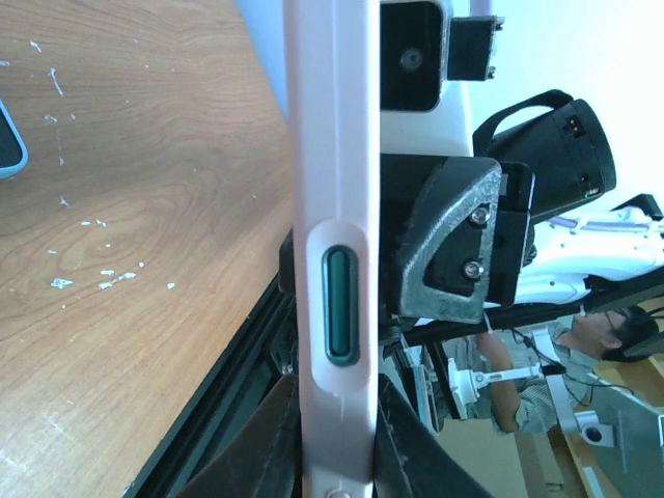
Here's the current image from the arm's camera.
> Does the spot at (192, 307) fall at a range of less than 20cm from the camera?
no
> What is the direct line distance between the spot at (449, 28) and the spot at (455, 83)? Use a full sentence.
The distance separating the spot at (449, 28) and the spot at (455, 83) is roughly 2.1cm.
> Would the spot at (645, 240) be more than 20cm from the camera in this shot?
yes
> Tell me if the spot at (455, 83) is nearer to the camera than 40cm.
yes
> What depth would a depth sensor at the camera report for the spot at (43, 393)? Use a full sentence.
The estimated depth of the spot at (43, 393) from the camera is 21.5cm.
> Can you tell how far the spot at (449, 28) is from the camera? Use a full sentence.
The distance between the lens and the spot at (449, 28) is 15.5cm.
